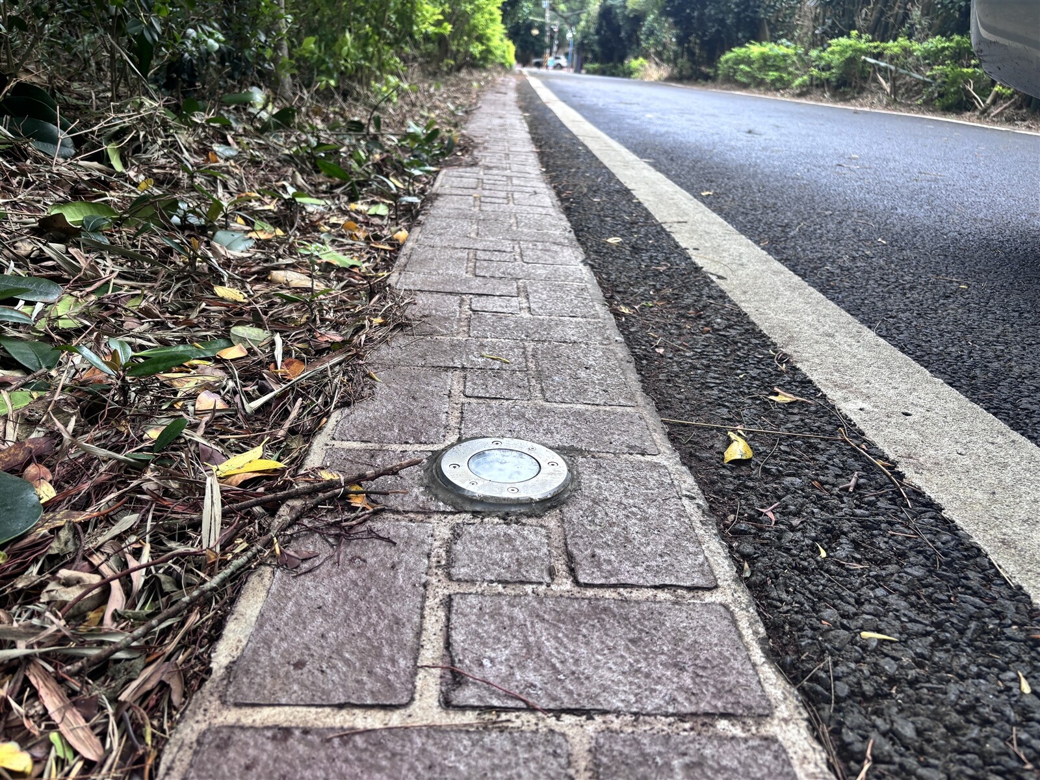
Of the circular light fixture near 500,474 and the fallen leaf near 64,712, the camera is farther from the circular light fixture.
